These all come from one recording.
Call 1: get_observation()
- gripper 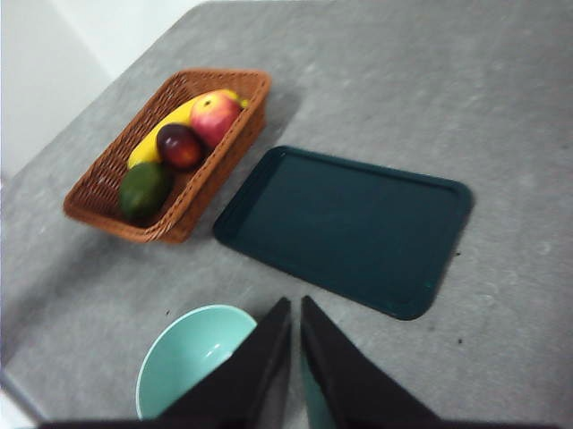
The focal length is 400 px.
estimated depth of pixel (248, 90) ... 0.579 meters
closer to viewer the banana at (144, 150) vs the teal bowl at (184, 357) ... the teal bowl
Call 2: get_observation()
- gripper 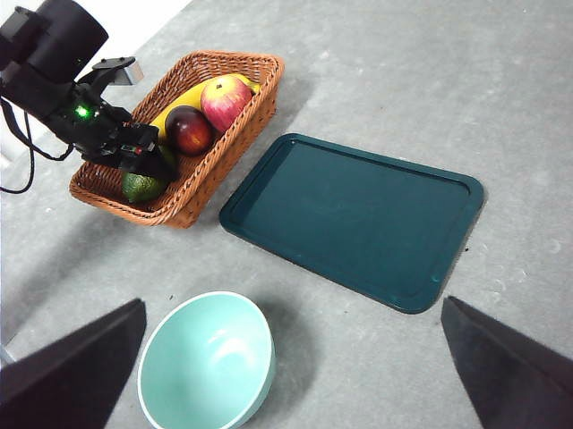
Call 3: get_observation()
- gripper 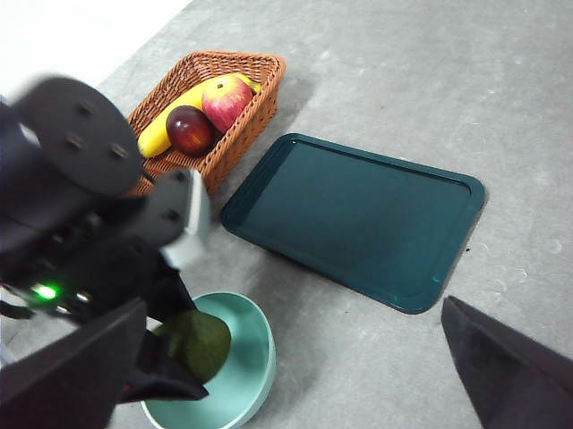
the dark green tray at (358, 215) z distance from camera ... 0.437 meters
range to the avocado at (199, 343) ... 0.267 meters
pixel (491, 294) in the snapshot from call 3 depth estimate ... 0.354 meters
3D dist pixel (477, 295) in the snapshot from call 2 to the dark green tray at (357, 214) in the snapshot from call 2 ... 0.142 meters
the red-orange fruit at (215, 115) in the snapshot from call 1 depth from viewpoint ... 0.525 meters
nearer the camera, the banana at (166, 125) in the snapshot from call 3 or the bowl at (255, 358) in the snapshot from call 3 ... the bowl
